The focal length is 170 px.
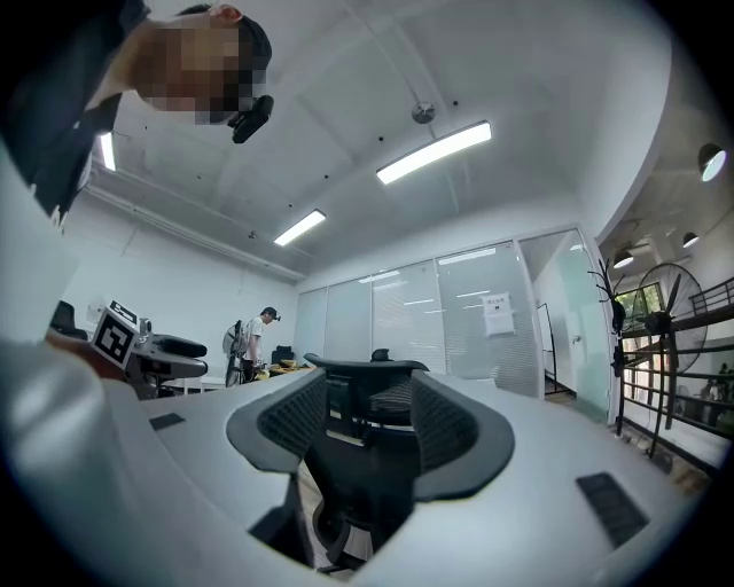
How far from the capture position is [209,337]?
7.635 feet

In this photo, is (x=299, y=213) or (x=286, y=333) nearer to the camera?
(x=299, y=213)

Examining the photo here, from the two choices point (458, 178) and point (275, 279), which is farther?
point (275, 279)

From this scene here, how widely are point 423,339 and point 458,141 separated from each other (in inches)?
87.73

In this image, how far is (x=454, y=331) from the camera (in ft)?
6.20

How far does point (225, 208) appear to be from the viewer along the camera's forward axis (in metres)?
2.48

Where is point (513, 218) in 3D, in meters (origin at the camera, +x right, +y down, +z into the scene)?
(1.814, -0.909, 1.702)

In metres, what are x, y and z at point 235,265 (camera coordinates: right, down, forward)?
(-2.640, -0.505, 2.936)

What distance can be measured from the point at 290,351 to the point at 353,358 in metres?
1.62

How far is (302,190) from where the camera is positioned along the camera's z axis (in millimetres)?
2380

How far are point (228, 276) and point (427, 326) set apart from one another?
3572 mm

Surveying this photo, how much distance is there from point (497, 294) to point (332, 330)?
2511 mm

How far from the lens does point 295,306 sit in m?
3.73

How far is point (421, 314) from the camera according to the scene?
216.7cm

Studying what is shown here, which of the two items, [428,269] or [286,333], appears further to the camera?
[286,333]

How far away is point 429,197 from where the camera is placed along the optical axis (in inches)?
94.60

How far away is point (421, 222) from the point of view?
2457 millimetres

